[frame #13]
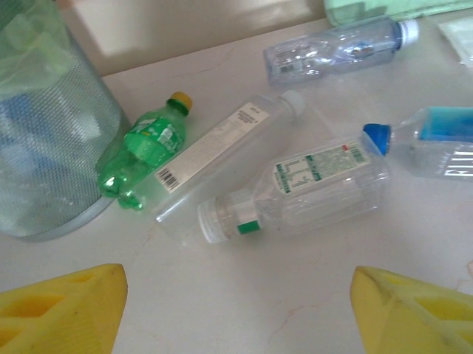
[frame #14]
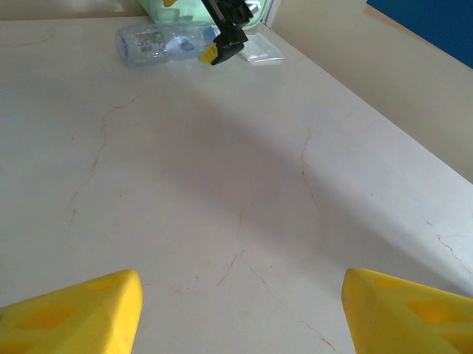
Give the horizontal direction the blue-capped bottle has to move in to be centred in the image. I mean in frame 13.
left
